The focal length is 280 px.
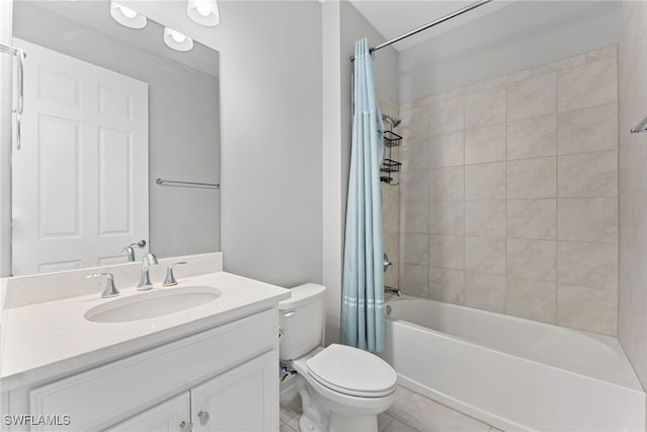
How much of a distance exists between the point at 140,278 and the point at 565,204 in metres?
2.48

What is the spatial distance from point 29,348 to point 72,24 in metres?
1.08

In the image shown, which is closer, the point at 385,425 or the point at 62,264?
the point at 62,264

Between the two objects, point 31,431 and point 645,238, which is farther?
point 645,238

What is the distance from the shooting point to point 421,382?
5.93ft

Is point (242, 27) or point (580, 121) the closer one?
point (242, 27)

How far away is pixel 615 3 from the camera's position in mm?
1726

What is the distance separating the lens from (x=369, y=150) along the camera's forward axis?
6.13 feet

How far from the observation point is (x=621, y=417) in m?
1.24

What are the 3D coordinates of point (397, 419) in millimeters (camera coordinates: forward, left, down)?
(1602, -416, 1142)

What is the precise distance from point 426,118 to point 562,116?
3.05 feet

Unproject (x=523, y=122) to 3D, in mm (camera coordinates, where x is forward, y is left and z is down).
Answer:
(2036, -1435, -670)

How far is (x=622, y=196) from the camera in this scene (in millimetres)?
1637

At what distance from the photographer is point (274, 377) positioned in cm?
108

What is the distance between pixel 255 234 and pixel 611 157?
2.19 m

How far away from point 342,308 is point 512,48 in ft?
7.38

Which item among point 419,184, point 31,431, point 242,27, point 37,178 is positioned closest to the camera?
point 31,431

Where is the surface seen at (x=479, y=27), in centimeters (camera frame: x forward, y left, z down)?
(222, -122, -146)

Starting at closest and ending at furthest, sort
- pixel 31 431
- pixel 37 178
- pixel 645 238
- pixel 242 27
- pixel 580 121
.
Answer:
pixel 31 431
pixel 37 178
pixel 645 238
pixel 242 27
pixel 580 121

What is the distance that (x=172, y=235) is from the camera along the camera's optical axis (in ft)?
4.25

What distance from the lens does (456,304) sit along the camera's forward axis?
7.62 feet

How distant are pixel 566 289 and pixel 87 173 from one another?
2.68 meters

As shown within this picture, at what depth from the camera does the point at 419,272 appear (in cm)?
252
